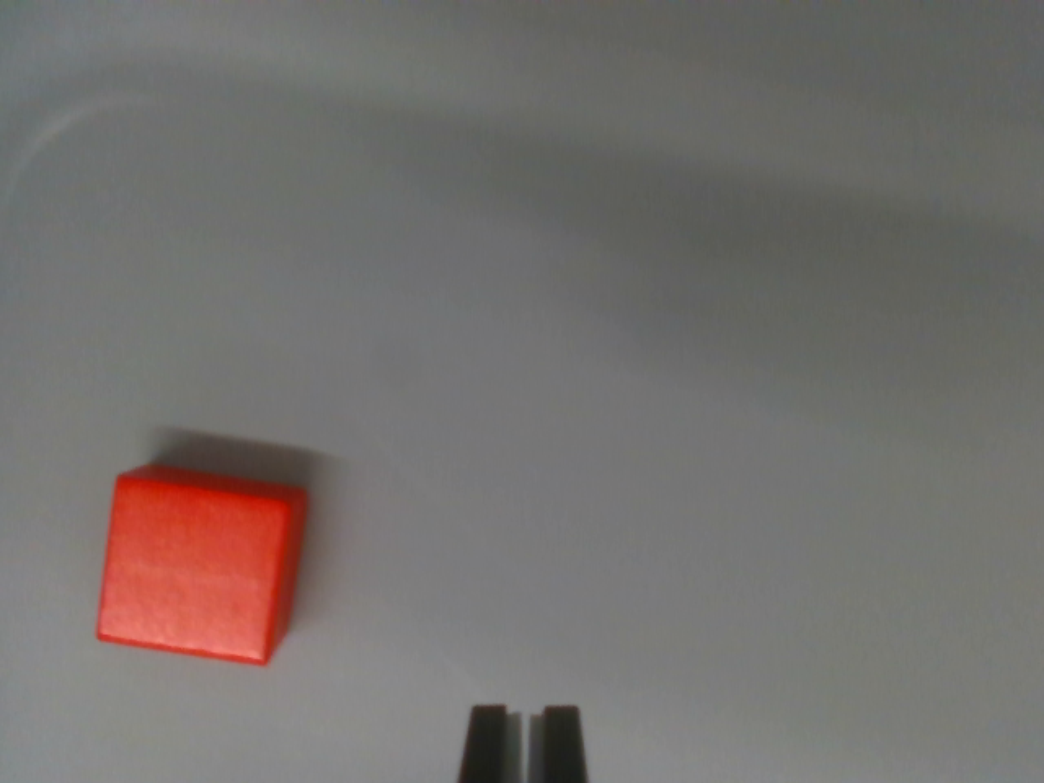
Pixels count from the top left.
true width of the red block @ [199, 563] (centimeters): 4.8
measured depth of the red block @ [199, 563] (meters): 0.257
